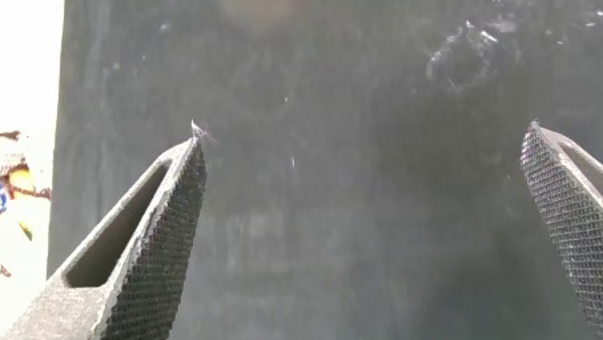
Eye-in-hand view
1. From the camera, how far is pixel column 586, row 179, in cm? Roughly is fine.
around 10 cm
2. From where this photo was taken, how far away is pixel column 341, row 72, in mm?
around 394 mm
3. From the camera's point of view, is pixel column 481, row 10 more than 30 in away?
no
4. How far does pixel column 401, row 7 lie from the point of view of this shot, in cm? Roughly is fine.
around 40 cm
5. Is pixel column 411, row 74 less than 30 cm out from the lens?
no
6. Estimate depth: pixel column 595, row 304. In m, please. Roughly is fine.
around 0.09 m
